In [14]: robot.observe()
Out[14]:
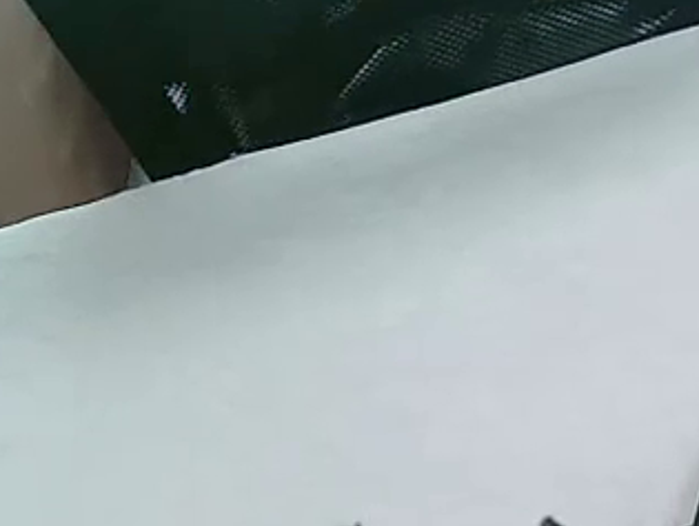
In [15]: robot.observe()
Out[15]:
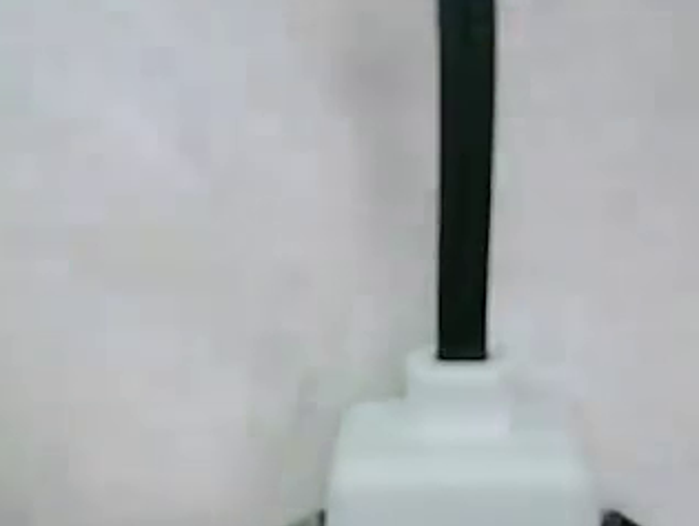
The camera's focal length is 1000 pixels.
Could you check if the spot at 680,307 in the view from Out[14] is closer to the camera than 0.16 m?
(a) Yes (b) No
(b)
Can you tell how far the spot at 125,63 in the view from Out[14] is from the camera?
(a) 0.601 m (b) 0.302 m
(a)
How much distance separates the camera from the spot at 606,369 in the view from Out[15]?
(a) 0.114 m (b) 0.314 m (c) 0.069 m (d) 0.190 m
(a)
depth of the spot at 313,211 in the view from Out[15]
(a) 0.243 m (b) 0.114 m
(b)
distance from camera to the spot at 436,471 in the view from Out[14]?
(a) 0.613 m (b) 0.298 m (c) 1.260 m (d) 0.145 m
(b)
